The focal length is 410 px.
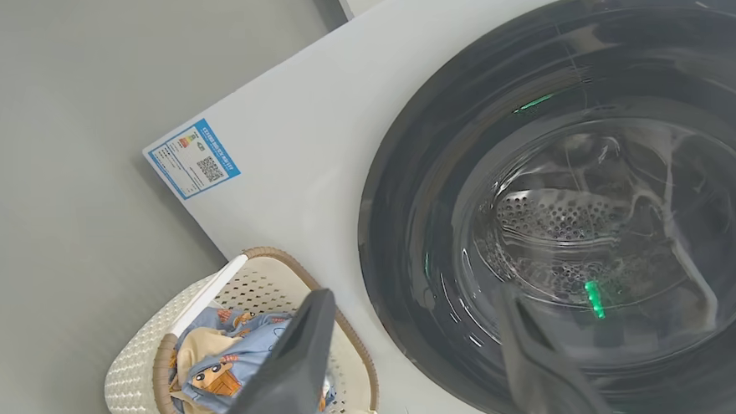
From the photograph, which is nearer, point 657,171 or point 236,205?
point 657,171

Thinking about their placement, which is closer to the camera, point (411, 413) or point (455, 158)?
point (455, 158)

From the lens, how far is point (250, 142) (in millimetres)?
452

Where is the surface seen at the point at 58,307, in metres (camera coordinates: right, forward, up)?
(-0.297, 0.419, -0.097)

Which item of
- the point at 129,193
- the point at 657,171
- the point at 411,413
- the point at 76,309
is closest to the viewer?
the point at 657,171

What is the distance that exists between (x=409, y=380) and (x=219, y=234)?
0.321 meters

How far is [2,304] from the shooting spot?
383 millimetres

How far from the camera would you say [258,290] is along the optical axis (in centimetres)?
52.4

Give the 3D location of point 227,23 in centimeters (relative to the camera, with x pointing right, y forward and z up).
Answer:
(-23.8, 74.0, 31.2)

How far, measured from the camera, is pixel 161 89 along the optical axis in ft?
1.973

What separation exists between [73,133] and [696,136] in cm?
61.9

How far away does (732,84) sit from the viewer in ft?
0.935

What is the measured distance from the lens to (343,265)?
49.9 cm

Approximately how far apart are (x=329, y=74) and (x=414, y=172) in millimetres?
118

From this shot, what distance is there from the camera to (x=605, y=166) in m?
0.390

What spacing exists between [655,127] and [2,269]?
58.9cm

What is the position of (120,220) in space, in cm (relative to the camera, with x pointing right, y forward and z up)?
(-27.9, 49.7, -1.5)

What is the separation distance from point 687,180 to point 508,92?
0.195 metres

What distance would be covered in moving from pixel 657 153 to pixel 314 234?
0.357 meters

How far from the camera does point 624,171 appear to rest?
386 millimetres

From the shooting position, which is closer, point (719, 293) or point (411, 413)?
point (719, 293)

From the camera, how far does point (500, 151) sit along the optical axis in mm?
380

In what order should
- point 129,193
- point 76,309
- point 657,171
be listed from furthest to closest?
point 129,193, point 76,309, point 657,171
